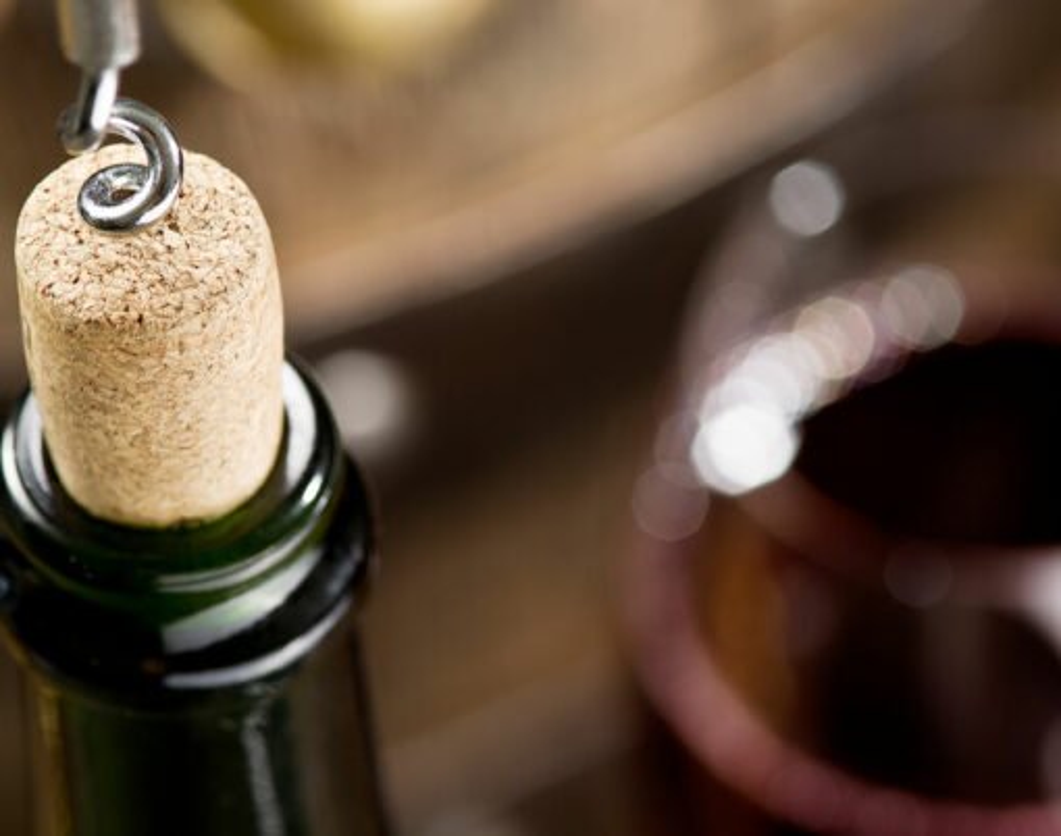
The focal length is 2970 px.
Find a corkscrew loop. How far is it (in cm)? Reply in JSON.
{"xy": [132, 179], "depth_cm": 26.0}
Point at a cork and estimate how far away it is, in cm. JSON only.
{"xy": [152, 346], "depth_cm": 26.1}
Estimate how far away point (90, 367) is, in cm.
26.3
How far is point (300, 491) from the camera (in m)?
0.280
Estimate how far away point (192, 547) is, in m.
0.278
